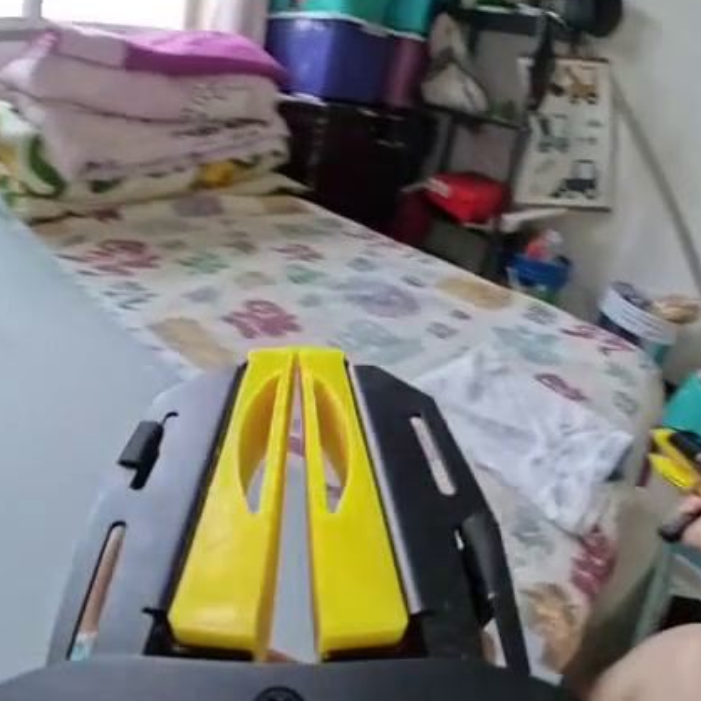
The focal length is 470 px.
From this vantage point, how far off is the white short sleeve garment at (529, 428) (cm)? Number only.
79.6

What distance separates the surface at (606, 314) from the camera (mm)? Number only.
1897

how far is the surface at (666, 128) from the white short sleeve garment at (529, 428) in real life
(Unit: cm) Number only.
182.7

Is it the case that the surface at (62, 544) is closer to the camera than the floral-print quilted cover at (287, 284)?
Yep

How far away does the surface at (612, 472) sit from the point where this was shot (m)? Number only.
0.742

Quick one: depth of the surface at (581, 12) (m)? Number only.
1.581

